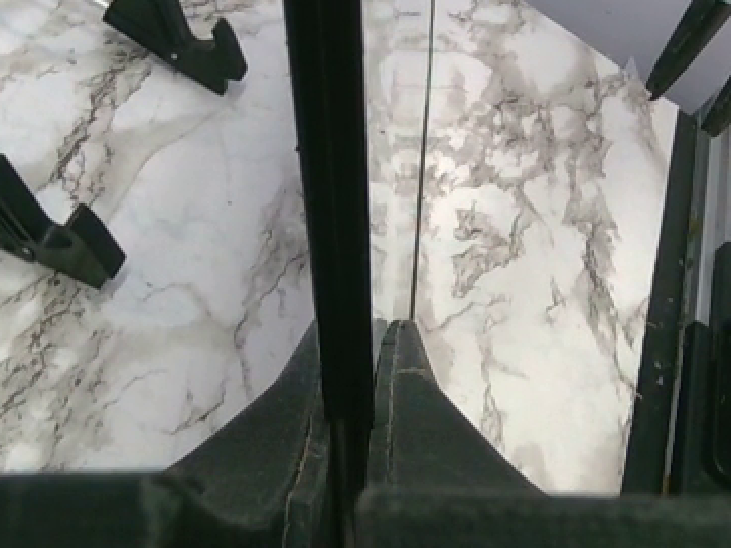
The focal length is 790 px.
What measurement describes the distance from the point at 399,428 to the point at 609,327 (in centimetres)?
38.5

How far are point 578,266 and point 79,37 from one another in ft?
1.00

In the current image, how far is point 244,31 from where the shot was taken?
0.46 meters

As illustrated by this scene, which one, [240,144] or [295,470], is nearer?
[295,470]

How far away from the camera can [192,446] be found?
1.013 feet

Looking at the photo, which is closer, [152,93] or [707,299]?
[152,93]

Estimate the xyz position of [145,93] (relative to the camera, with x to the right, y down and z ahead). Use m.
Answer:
(-0.111, -0.092, 0.402)

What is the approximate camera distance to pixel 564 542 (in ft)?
0.10

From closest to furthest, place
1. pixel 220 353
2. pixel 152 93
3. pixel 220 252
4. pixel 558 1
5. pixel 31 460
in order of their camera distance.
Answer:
pixel 31 460, pixel 220 353, pixel 220 252, pixel 152 93, pixel 558 1

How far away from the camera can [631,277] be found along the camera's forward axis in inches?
19.17

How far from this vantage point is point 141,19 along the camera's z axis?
1.307ft

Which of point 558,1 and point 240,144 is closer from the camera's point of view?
point 240,144

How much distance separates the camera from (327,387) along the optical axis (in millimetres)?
96

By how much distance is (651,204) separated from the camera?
544mm

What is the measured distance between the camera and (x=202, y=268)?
1.170 ft

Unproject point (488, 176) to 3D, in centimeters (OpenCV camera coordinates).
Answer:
(7.6, -6.0, 48.3)

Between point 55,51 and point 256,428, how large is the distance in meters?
0.36

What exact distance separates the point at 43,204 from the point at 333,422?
28.4 centimetres

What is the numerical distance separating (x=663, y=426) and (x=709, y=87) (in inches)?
15.11

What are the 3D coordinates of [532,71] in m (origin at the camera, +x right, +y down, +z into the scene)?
(0.125, -0.151, 0.578)

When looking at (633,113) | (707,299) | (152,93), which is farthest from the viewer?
(633,113)

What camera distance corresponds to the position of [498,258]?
444 millimetres

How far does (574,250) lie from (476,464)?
41.5cm
